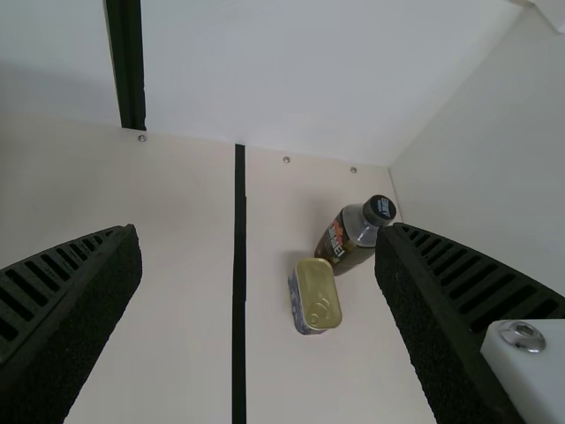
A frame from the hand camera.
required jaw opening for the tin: 3 inches.
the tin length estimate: 4 inches.
